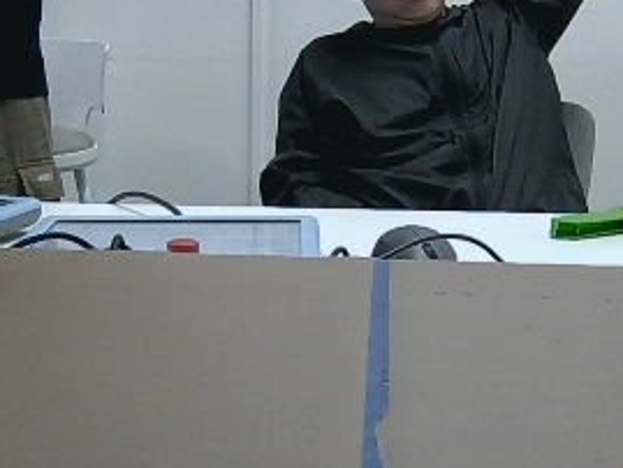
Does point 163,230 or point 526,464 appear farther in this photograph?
point 163,230

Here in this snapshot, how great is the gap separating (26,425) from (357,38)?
153.0 cm

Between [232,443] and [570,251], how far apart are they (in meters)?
0.836

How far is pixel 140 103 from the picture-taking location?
2.617 metres

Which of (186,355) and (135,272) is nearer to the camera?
(186,355)

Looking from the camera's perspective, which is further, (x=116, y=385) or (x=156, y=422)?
(x=116, y=385)

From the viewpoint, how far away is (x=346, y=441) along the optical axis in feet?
1.339

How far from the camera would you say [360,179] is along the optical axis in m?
1.759

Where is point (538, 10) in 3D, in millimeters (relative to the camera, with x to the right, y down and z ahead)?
(386, -379, 1890)

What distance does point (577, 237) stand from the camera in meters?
1.237

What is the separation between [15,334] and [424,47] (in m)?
1.393

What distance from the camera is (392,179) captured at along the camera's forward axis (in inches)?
67.55

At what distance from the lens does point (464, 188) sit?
163.7cm

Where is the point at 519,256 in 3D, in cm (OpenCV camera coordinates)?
(22.0, 2.4, 115.2)

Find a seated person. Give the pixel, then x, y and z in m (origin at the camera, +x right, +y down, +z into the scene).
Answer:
(441,75), at (0.211, -0.258, 1.796)

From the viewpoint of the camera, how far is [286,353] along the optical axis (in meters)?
0.508

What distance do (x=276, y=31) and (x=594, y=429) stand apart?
222.3 centimetres

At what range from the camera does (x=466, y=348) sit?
519 mm
